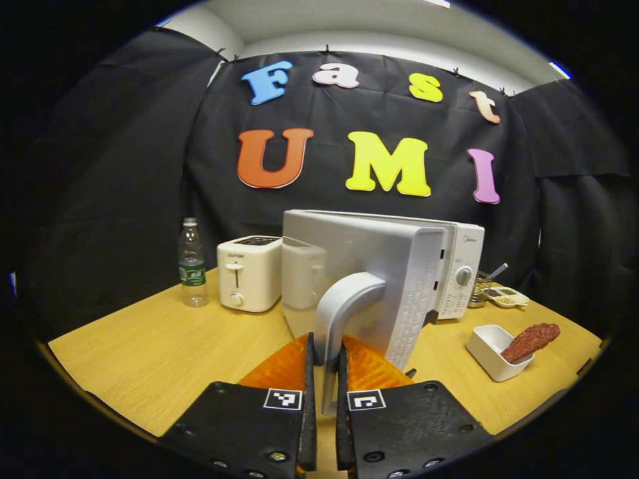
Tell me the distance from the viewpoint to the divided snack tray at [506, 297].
The camera is 44.6 cm from the divided snack tray at [506, 297].
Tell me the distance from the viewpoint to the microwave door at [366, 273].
The camera is 12.8 cm from the microwave door at [366, 273].
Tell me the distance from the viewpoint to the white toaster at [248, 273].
The camera is 39.5 cm from the white toaster at [248, 273].
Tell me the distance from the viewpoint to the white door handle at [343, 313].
The camera is 10.7 cm from the white door handle at [343, 313].
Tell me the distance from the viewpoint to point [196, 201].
The camera is 75.0 cm from point [196, 201].
